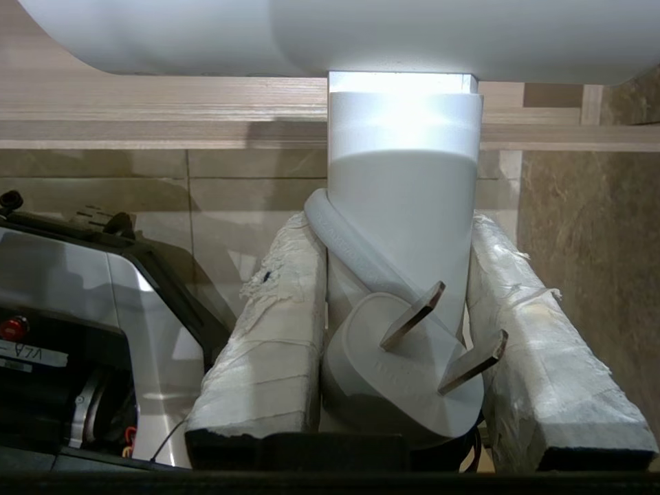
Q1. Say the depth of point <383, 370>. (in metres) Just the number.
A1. 0.085

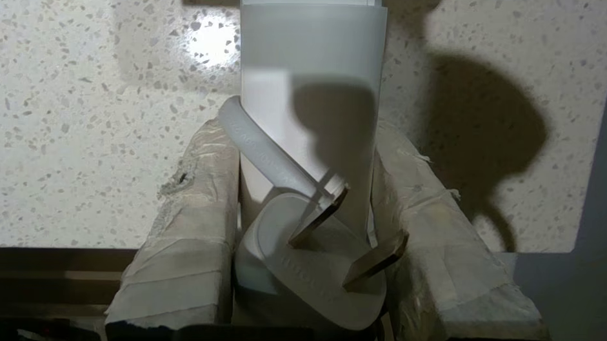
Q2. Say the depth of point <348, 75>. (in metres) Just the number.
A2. 0.099

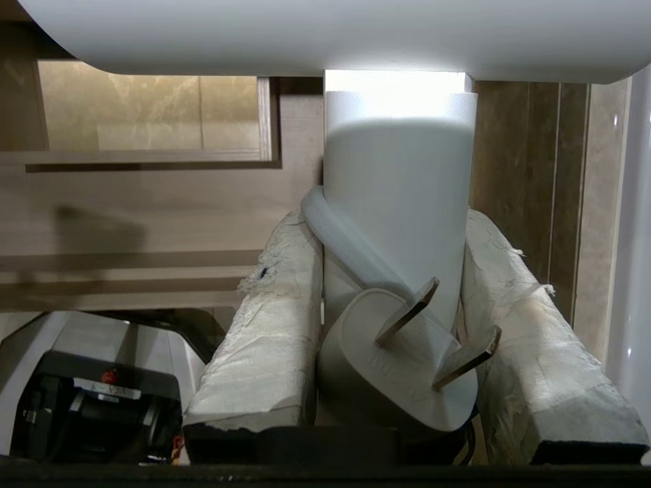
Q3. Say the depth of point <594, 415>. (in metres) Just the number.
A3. 0.071

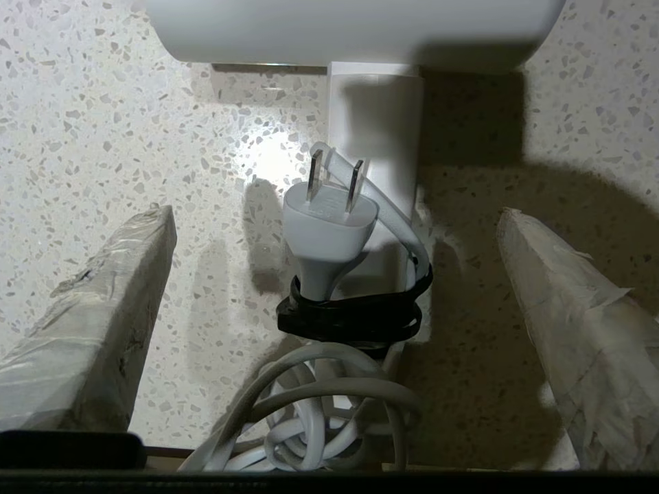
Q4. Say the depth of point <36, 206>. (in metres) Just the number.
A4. 0.202

